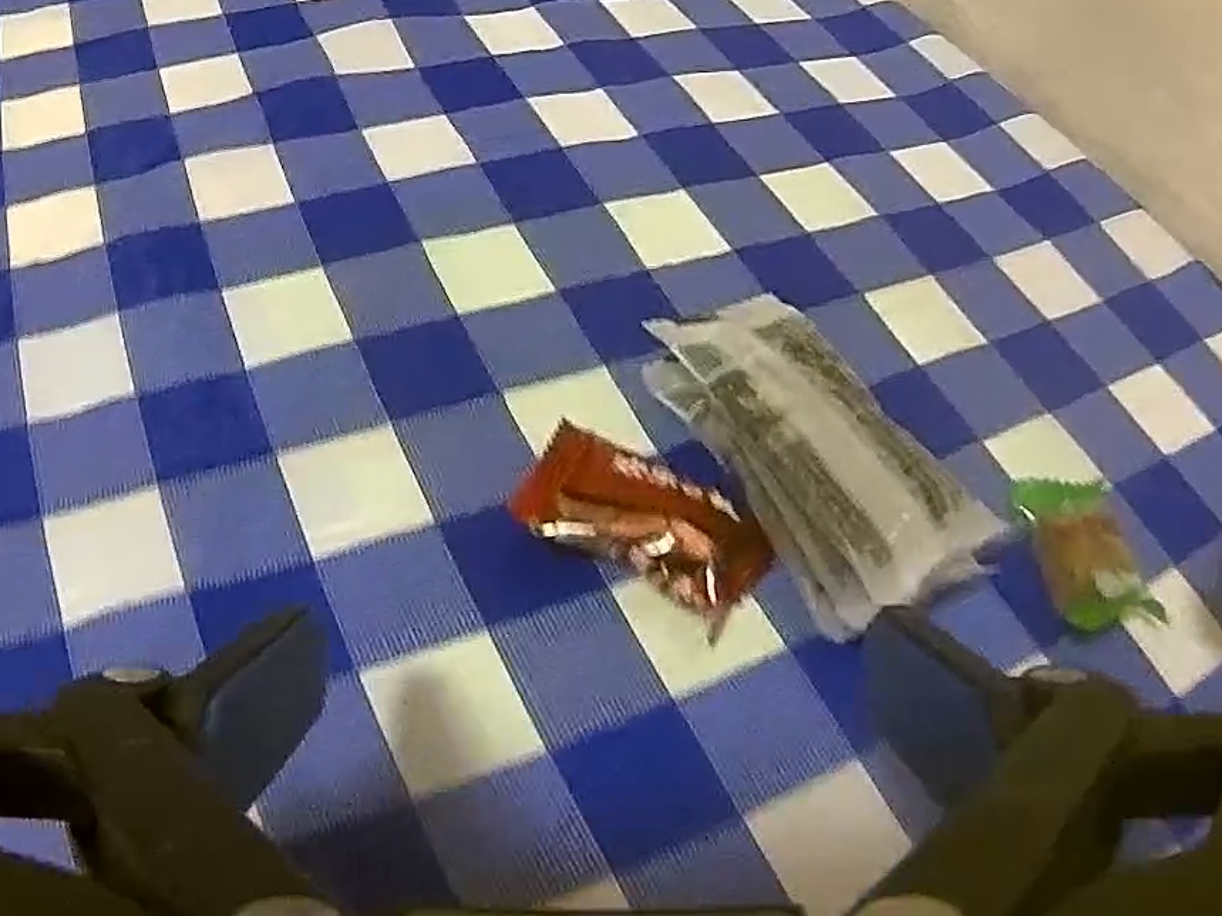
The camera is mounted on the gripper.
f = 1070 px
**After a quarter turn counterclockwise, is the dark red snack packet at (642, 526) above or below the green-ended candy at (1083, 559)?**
below

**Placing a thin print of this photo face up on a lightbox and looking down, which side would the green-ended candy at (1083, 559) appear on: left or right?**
right

